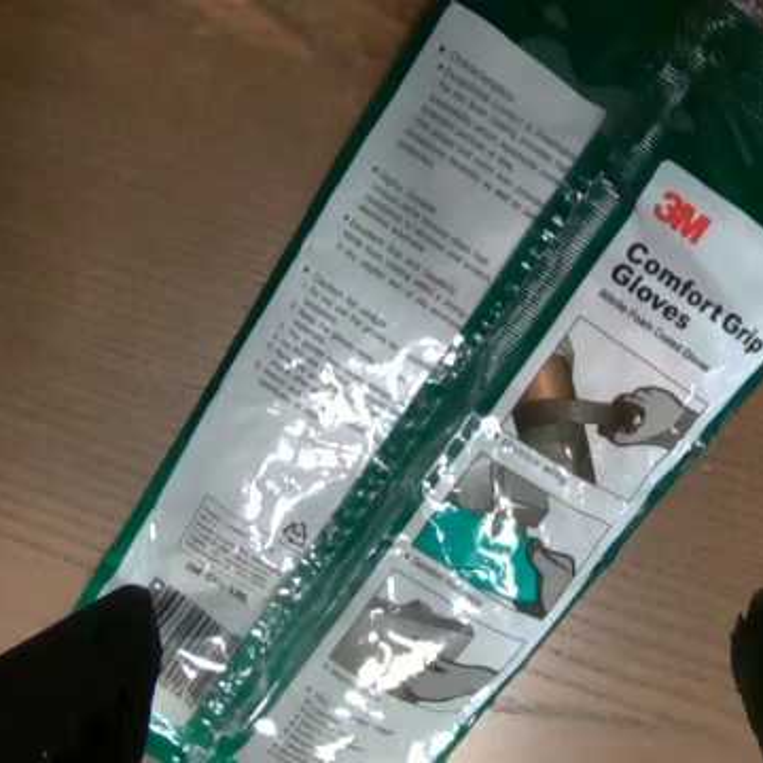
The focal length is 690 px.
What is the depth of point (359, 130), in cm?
19.2
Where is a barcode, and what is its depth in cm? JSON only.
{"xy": [198, 643], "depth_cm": 24.0}
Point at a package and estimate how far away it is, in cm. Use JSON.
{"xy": [628, 181], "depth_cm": 19.0}
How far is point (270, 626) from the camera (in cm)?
23.5
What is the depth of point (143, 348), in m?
0.213
